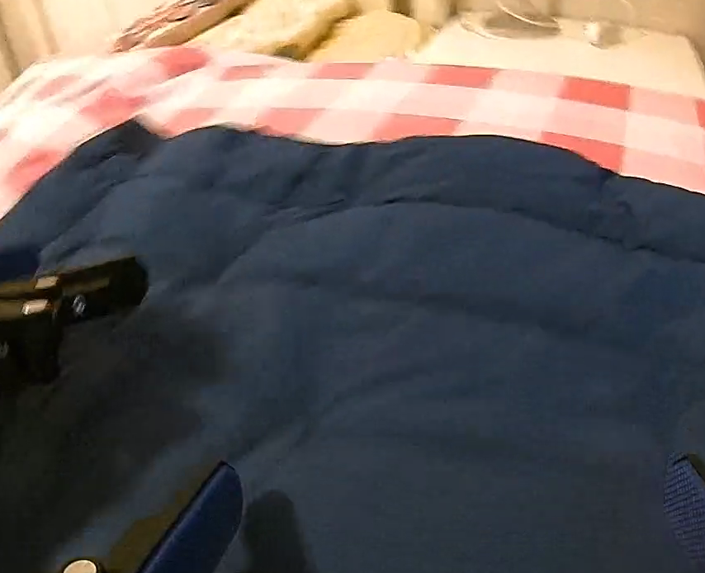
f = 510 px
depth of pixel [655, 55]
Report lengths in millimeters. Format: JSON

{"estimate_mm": 719}

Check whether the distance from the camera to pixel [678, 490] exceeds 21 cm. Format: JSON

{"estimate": false}

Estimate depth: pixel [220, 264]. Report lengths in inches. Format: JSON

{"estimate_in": 7.9}

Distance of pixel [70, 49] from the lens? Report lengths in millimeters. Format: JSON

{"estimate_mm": 1454}

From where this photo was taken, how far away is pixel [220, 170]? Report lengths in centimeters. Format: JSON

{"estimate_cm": 26.3}

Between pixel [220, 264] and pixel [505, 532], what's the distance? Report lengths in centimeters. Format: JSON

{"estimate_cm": 14.5}

